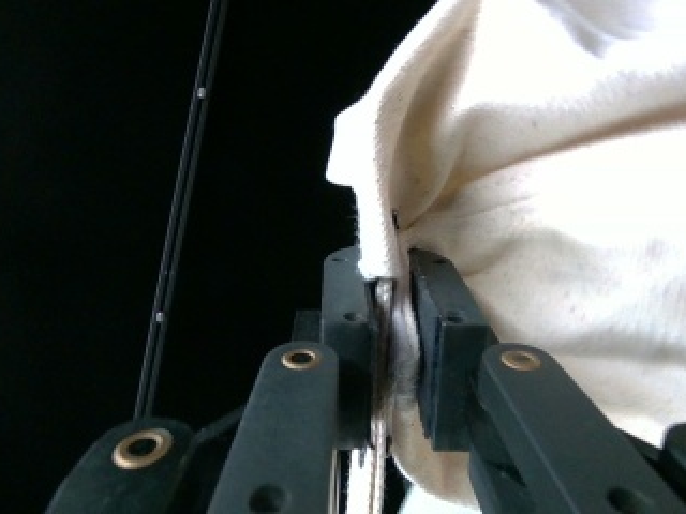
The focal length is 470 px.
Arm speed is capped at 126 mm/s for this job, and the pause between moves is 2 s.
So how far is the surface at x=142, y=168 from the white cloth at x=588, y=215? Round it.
113 cm

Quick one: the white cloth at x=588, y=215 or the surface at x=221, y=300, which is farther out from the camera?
the surface at x=221, y=300

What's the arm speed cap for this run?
The arm speed is capped at 126 mm/s.

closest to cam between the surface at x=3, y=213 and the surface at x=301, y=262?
the surface at x=3, y=213

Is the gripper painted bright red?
No, it's dark.

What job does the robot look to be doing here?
Handling or folding fabric.

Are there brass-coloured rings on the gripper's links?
Yes, several.

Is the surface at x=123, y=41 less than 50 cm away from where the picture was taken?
no

